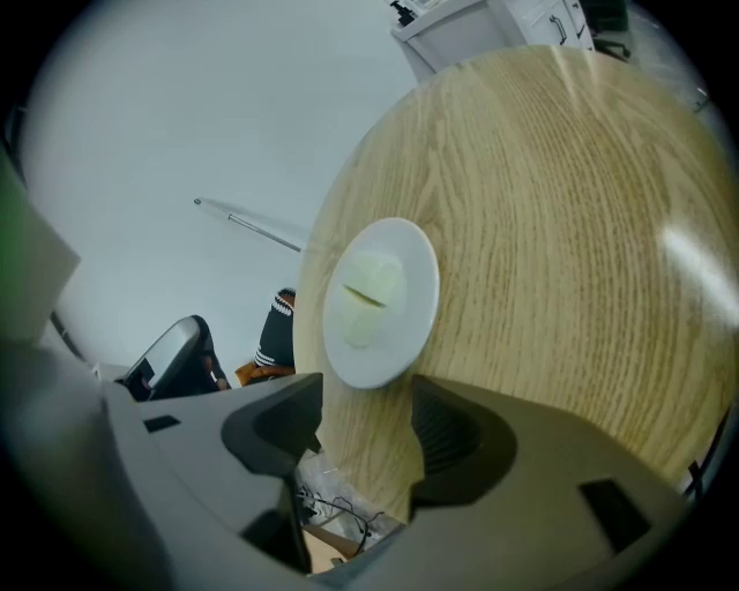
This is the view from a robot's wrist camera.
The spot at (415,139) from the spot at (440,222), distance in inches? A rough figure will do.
5 inches
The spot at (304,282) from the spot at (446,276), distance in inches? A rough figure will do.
12 inches
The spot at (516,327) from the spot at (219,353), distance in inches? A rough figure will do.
61 inches
